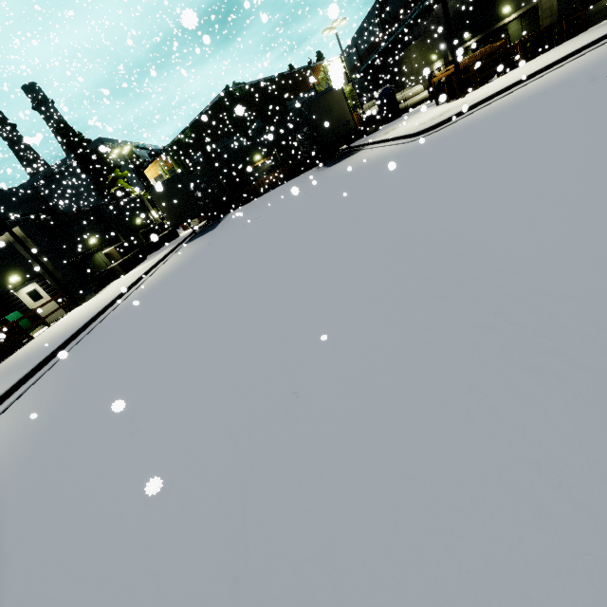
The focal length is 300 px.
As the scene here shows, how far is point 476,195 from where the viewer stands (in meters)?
5.19

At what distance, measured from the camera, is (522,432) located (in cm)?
184

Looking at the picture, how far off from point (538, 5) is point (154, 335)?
27.3 metres

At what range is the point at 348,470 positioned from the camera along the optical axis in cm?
215

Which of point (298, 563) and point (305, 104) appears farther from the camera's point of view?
point (305, 104)

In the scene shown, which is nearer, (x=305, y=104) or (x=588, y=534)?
(x=588, y=534)

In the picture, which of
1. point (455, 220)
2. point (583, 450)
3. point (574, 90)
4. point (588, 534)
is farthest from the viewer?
point (574, 90)

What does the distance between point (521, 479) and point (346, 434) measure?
1136 mm

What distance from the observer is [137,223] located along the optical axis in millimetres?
27875

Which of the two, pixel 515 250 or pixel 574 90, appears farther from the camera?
pixel 574 90

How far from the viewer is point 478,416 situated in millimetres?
2049

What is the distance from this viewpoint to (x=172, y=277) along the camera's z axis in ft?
42.0

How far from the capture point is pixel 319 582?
169 cm

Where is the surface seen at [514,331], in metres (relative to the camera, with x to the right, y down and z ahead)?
(1.74, 0.23, 2.50)

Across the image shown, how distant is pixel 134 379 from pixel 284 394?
11.7ft

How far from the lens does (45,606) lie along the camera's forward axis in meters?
2.37

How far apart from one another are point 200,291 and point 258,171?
30.4 meters

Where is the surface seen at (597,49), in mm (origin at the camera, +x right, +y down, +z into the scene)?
(11280, -9718, 11625)

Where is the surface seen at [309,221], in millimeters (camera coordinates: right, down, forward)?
(195, -2600, 9617)

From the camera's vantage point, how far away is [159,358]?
563 cm

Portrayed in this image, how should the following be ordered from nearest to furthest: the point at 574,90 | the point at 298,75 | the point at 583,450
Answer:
the point at 583,450, the point at 574,90, the point at 298,75

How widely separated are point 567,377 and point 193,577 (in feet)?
9.25

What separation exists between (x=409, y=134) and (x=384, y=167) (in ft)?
14.5
